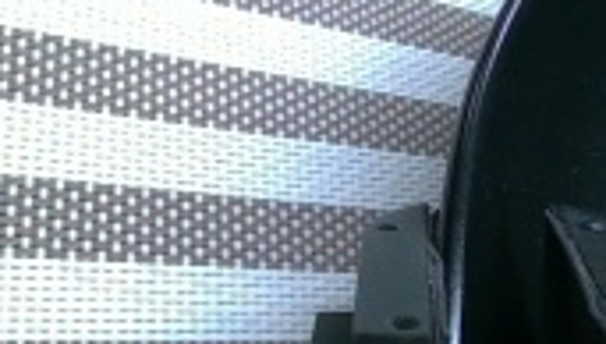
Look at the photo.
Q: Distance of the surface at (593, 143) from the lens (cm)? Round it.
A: 15 centimeters
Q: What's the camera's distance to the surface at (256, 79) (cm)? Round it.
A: 13 centimeters
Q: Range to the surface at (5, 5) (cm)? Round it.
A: 12 centimeters
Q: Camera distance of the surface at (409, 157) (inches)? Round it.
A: 5 inches
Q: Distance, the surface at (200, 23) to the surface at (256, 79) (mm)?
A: 13 millimeters
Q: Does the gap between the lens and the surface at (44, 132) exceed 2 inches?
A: yes
